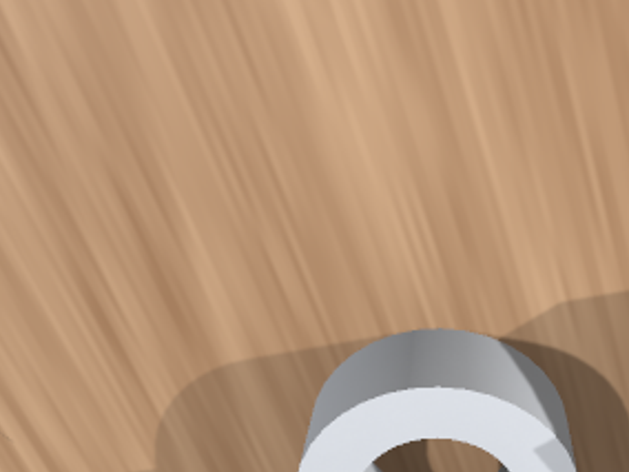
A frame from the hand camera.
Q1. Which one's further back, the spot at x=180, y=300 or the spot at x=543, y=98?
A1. spot at x=180, y=300

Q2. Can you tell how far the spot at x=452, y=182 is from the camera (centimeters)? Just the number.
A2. 14.9

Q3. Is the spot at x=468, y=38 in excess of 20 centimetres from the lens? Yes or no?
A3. No

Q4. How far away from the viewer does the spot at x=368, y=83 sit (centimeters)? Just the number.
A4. 14.3

